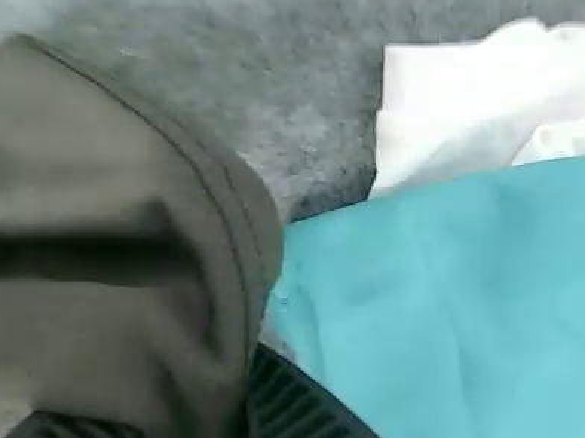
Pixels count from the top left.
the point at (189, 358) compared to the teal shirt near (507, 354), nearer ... point at (189, 358)
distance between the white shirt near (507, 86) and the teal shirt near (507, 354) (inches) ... 3.2
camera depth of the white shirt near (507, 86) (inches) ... 8.4
